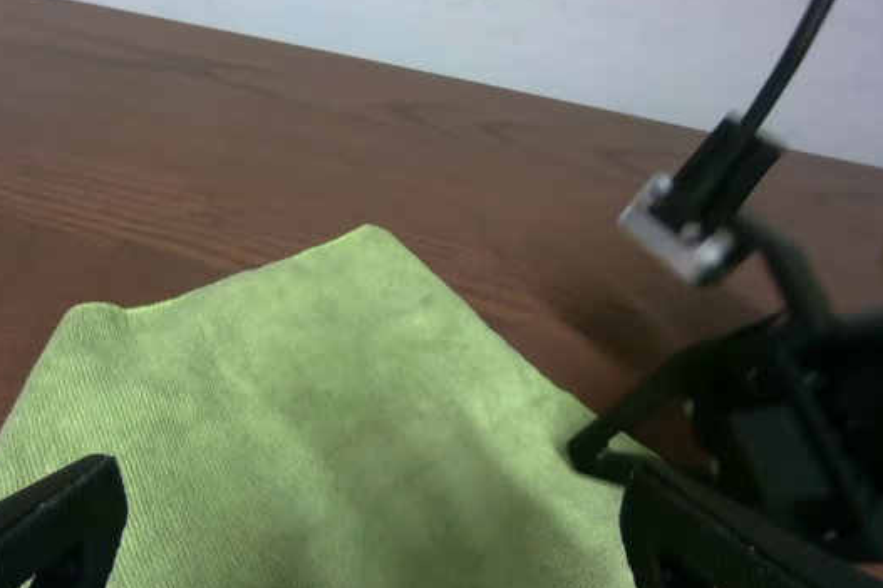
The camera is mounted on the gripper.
**Question:** Fingertips to the cloth located at <334, 429>, what's the distance? Use cm. No need to be exact. Spell it out.
**Answer:** sixteen centimetres

